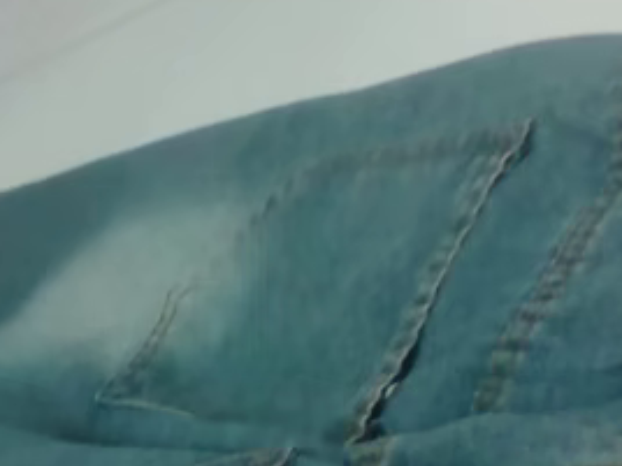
Need to know the nearer one: the spot at pixel (425, 26) or the spot at pixel (175, 100).
The closer one is the spot at pixel (425, 26).
Say which is nearer to the lens: the spot at pixel (351, 144) or the spot at pixel (24, 358).
I'd say the spot at pixel (351, 144).
Of the two, the spot at pixel (500, 270) and the spot at pixel (333, 149), which is closest to the camera?
The nearer one is the spot at pixel (500, 270).
